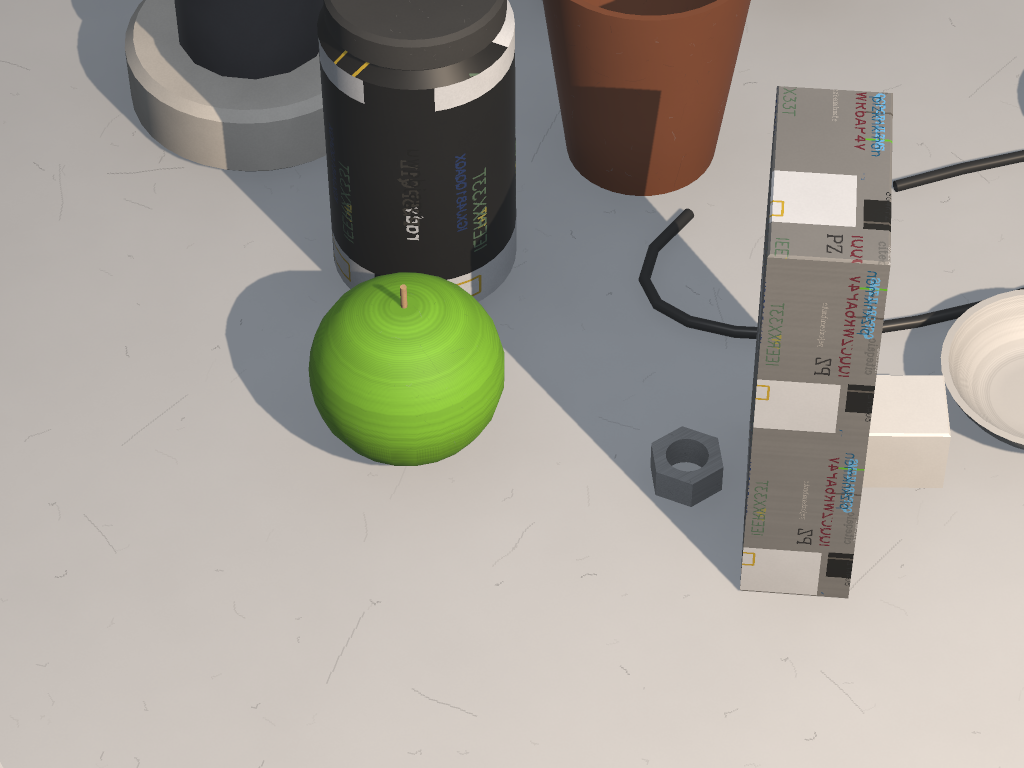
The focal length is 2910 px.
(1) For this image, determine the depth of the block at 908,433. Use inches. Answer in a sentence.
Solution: From the viewpoint of this photo, the block at 908,433 is 43.0 in away.
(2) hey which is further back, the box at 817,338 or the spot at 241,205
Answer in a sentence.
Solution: For the box at 817,338 versus the spot at 241,205, the deeper object is the spot at 241,205.
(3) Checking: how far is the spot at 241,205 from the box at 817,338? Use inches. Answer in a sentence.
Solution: The distance of the spot at 241,205 from the box at 817,338 is about 13.1 in.
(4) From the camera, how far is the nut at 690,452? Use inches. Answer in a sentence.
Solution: The estimated depth of the nut at 690,452 from the camera is 44.0 in.
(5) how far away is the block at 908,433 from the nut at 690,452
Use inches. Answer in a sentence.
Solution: The distance of the nut at 690,452 from the block at 908,433 is about 3.3 in.
